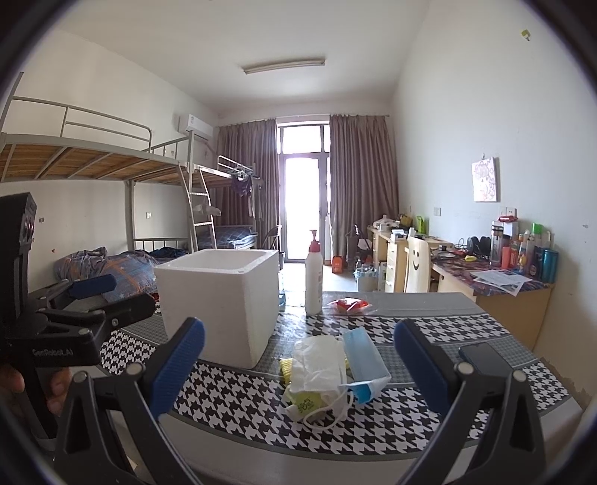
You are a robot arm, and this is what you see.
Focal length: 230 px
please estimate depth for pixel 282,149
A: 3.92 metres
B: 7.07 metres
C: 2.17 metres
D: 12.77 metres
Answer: A
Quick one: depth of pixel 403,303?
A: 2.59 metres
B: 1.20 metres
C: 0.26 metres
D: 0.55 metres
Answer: D
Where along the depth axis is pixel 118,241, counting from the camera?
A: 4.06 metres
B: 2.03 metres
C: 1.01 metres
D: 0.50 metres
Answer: B
